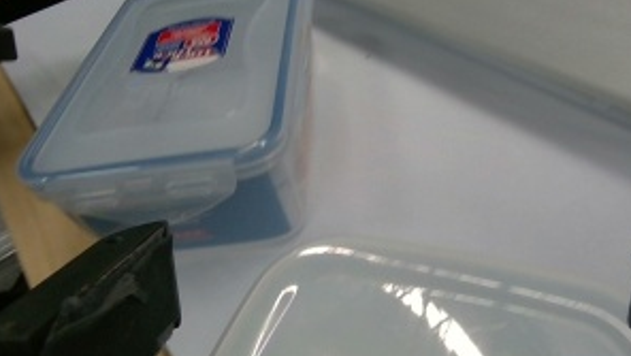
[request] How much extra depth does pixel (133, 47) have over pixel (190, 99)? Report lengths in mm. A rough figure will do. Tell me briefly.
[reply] It's 48 millimeters deeper.
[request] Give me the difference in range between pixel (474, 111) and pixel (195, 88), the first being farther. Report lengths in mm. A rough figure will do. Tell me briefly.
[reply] The gap is 52 millimeters.
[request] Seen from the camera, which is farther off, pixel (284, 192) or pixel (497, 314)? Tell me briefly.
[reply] I think pixel (284, 192).
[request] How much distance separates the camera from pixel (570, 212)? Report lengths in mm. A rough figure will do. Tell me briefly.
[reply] I'd say 216 millimeters.
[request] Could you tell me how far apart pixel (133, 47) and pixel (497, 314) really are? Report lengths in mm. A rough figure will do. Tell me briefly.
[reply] Straight line: 236 millimeters.
